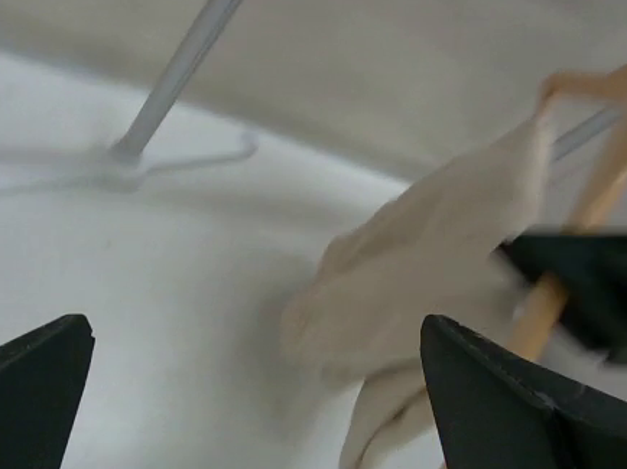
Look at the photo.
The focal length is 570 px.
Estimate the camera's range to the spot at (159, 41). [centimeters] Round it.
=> 65 cm
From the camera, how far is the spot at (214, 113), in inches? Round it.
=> 28 in
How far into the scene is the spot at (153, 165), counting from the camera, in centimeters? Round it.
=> 61 cm
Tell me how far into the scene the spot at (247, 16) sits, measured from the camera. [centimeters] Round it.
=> 64 cm
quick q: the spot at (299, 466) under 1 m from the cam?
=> Yes
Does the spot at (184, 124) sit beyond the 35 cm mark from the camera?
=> Yes
